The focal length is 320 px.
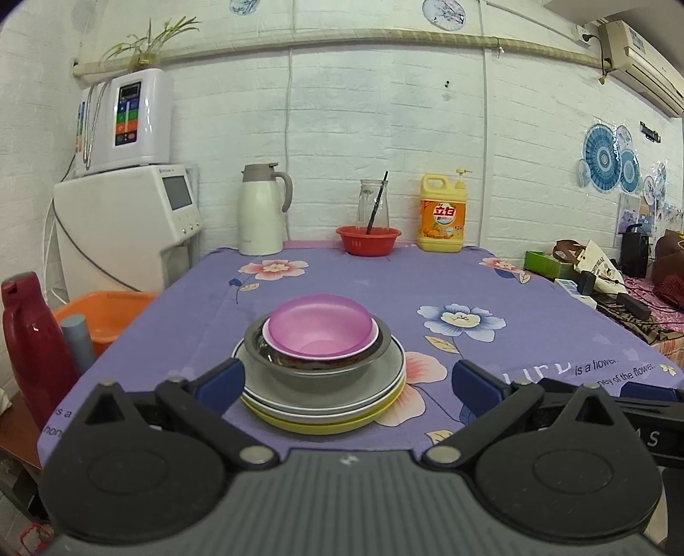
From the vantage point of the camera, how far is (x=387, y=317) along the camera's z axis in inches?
19.29

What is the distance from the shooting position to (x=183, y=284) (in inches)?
23.81

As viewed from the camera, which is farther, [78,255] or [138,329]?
[78,255]

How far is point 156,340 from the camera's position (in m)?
0.383

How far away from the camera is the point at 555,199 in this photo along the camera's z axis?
3.454 feet

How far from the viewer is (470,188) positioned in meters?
1.008

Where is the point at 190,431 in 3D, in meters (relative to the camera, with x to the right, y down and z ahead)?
(-0.042, 0.038, 0.068)

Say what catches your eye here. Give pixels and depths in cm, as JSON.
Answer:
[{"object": "white thermos jug", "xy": [262, 210], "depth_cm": 82.1}, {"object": "red basket", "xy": [368, 240], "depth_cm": 82.9}, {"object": "yellow detergent bottle", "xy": [442, 213], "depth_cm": 90.8}, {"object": "steel bowl", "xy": [316, 367], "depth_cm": 25.6}, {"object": "counter", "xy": [342, 282], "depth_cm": 64.4}, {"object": "pink bowl", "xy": [321, 329], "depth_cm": 33.2}]

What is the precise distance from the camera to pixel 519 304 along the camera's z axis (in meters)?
0.545

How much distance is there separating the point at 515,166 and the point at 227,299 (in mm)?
1040

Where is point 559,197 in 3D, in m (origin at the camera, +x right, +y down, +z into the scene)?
(0.835, -0.349, 1.054)

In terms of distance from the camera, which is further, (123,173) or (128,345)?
(123,173)

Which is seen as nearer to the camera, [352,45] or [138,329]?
[138,329]

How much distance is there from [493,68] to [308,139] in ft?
2.364

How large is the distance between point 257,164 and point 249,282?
0.368 metres

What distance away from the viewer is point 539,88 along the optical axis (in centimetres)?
89.9

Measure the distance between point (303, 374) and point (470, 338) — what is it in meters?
0.272

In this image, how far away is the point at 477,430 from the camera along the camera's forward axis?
0.068 meters
